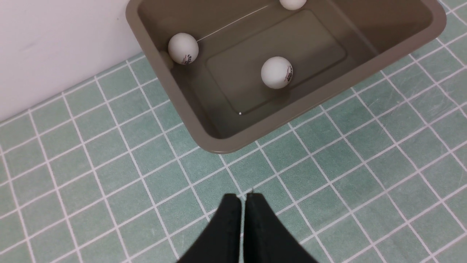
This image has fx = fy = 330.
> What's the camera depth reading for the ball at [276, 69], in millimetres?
Estimated at 403 mm.
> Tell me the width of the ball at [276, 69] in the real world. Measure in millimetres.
About 39 mm.
